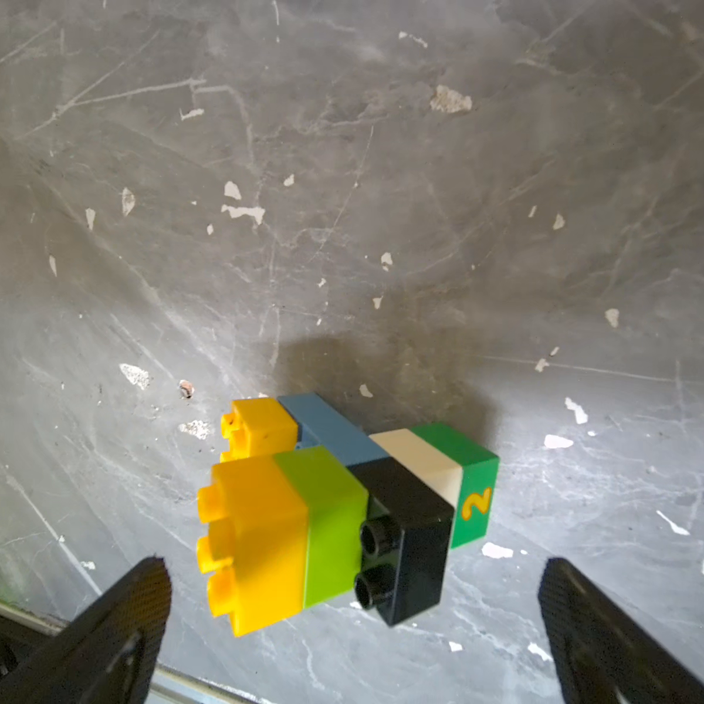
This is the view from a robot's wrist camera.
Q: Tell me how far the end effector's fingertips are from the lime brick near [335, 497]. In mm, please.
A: 21 mm.
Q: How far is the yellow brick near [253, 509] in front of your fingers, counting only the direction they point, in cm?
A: 1.3 cm.
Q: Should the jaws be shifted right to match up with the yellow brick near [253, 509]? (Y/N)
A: N.
